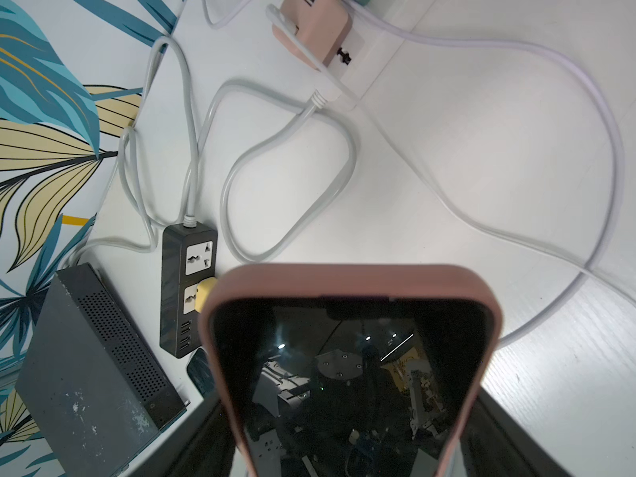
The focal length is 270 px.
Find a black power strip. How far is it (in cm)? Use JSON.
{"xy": [187, 244], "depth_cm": 30.2}
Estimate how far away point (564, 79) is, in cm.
17.7
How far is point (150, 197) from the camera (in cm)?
37.8
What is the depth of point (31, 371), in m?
0.540
